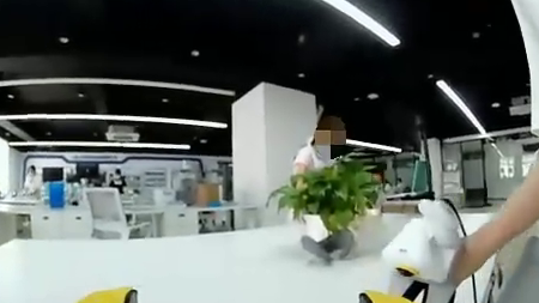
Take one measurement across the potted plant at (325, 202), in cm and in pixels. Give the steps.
Real size ~ 30.4 cm
Edge pixels: (305, 226), (362, 161)
Size in pixels = sqrt((362 - 305)**2 + (226 - 161)**2) = 86 px
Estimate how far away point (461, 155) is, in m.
4.046
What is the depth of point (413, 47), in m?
2.226
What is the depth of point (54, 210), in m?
2.216
